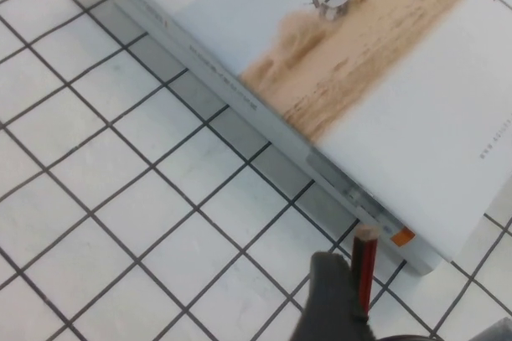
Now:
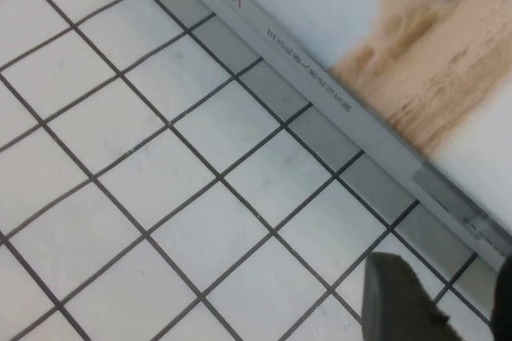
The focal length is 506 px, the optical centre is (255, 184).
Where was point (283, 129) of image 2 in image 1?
[205, 126]
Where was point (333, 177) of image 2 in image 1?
[246, 163]
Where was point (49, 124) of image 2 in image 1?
[8, 127]
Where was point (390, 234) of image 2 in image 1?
[291, 207]
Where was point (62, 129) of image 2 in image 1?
[19, 131]
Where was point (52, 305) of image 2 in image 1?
[14, 271]
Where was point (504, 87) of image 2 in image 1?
[375, 88]
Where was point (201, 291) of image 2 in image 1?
[137, 256]
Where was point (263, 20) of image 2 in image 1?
[184, 38]
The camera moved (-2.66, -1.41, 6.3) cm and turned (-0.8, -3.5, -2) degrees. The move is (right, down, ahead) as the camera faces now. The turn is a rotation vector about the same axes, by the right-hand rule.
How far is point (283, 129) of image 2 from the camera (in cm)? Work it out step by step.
In image 1: (205, 126)
Lens distortion: small
Without the rotation = (205, 126) rotated by (0.8, 3.5, 2) degrees = (238, 118)
Disparity in x = 238 − 283 = -45 px
Pixels from centre = 238 − 255 = -17 px
Depth = (focal length × move right − pixels from centre × move ahead) / disparity = (506 × (-2.66) − (-17) × 6.3) / (-45) = (-1345.96 − (-107.1)) / (-45) = -1238.86 / (-45) = 27.5 cm
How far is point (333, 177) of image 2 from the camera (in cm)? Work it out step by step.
In image 1: (246, 163)
Lens distortion: small
Without the rotation = (246, 163) rotated by (0.8, 3.5, 2) degrees = (278, 156)
Disparity in x = 278 − 333 = -55 px
Pixels from centre = 278 − 255 = 23 px
Depth = (focal length × move right − pixels from centre × move ahead) / disparity = (506 × (-2.66) − 23 × 6.3) / (-55) = (-1345.96 − 144.9) / (-55) = -1490.86 / (-55) = 27.1 cm
